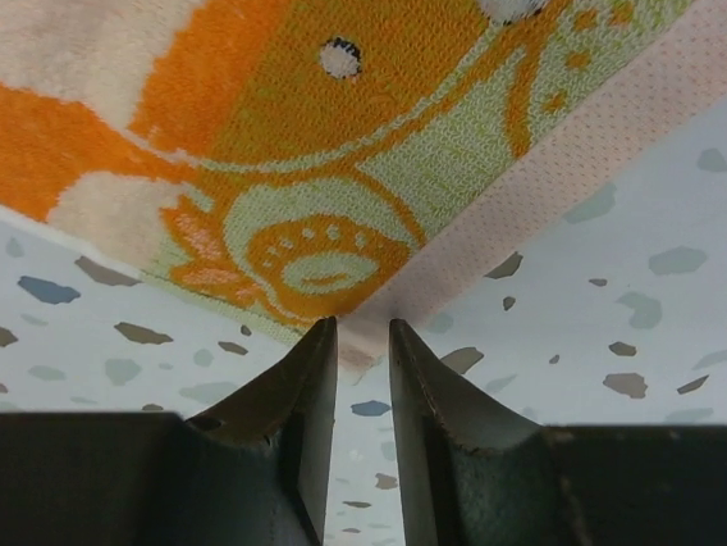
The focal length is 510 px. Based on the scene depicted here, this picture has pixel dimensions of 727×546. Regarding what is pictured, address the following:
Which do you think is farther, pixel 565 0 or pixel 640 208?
pixel 640 208

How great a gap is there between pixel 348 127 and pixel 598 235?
0.231 feet

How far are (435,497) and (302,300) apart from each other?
0.094 meters

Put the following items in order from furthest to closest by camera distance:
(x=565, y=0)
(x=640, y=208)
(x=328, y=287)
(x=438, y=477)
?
1. (x=328, y=287)
2. (x=640, y=208)
3. (x=565, y=0)
4. (x=438, y=477)

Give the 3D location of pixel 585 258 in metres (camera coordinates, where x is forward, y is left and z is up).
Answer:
(0.135, -0.060, 0.004)

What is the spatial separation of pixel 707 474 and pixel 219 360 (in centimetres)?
17.0

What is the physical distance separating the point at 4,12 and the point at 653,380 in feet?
0.678

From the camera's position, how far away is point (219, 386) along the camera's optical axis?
0.645 feet

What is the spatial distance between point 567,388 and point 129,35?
17.1cm

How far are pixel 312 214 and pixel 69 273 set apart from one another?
0.084 meters

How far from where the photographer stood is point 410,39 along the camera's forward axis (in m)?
0.094

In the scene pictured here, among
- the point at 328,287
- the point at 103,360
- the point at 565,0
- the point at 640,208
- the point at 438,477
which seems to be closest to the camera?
the point at 438,477

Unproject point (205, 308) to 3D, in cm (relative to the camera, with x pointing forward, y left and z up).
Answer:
(16.1, 5.1, -1.1)

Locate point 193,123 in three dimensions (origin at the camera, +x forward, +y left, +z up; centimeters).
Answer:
(11.1, 3.7, 3.3)

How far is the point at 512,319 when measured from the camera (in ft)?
0.511

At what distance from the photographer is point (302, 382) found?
96mm

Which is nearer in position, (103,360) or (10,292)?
(10,292)

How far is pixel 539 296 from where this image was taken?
0.147 metres

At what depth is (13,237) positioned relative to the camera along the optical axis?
145mm

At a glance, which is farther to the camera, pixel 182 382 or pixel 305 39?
pixel 182 382

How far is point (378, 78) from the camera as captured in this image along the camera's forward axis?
10.0 cm

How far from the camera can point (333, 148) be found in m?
0.112

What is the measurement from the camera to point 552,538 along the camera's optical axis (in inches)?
1.37
